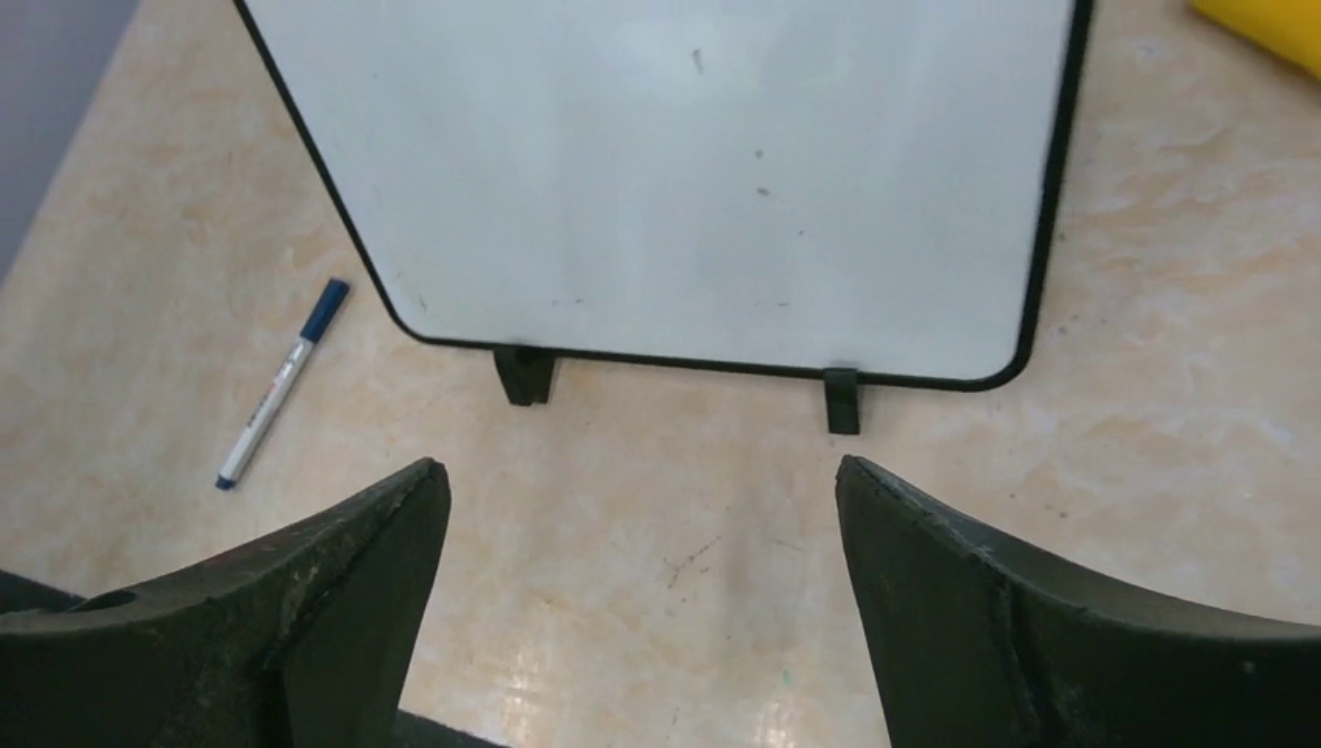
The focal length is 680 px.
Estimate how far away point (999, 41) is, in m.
0.182
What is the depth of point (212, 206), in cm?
49.0
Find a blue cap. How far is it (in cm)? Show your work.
Pixel: (337, 289)
Edges: (308, 341), (341, 281)
Size in pixels = sqrt((341 - 308)**2 + (341 - 281)**2) = 68 px
Real size ~ 4.2 cm
Depth = focal length * real size / size in pixels = 680 * 4.2 / 68 = 42.0 cm
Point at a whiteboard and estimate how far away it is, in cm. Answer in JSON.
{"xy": [695, 179], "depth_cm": 24.1}
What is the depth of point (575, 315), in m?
0.305
